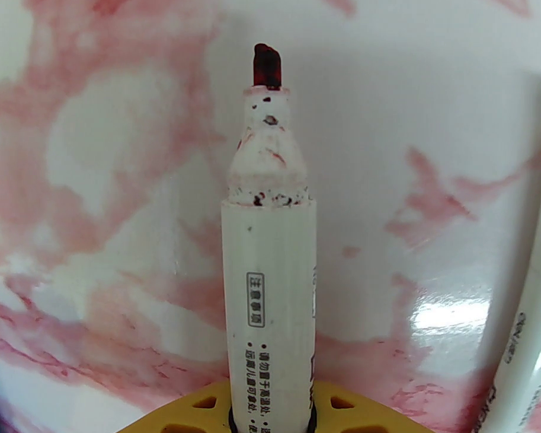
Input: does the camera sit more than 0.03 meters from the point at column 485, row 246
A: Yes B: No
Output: A
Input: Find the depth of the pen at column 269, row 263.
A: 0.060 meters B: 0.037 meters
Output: A
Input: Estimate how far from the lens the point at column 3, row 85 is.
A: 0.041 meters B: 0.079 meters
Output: B
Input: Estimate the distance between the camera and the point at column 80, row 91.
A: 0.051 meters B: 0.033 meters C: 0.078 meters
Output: C
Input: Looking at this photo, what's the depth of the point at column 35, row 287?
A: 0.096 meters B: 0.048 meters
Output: A
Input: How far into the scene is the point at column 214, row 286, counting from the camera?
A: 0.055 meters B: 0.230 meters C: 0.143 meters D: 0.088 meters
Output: D
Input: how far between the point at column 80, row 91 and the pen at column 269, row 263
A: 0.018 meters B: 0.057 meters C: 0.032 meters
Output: B
